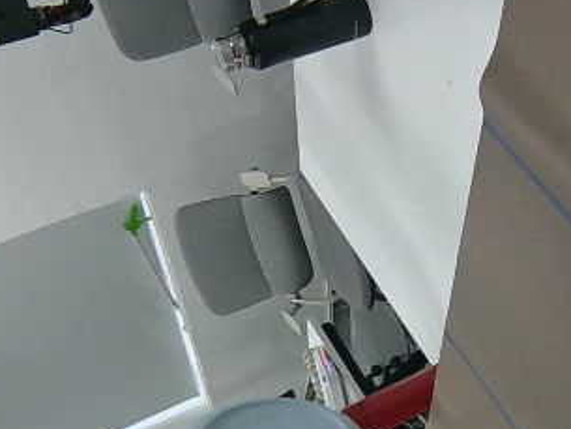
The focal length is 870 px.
Q: Range to point x=568, y=302, in metres? Answer in a sentence.
A: The camera is 0.84 m from point x=568, y=302.
Q: please estimate depth for point x=540, y=75
Report lengths in metres. Tell me briefly.
A: Roughly 0.75 m from the viewpoint.
Q: Depth-wise, which is further back, point x=223, y=268 or point x=364, y=235? Answer in a sentence.
A: Point x=223, y=268 is the more distant one.
Q: Which lies at the greater depth: point x=384, y=212 or point x=498, y=422? Answer in a sentence.
A: Point x=384, y=212, it's more distant.
Q: Estimate, in the real 3D scene, the distance from point x=540, y=75 to point x=405, y=398. Report lengths in metres. Tell me briefly.
A: Just about 0.76 m.
Q: Any idea how far point x=223, y=268 is from point x=568, y=302, in metres? Tell me briefly.
A: Best guess: 2.45 m.
